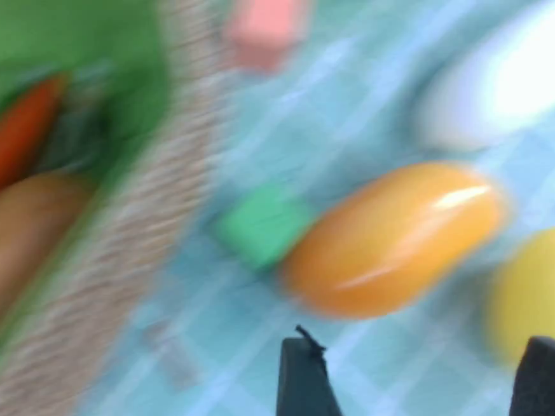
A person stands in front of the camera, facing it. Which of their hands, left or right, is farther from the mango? right
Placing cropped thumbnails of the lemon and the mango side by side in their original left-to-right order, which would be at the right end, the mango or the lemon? the lemon
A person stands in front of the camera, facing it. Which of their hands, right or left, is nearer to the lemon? left
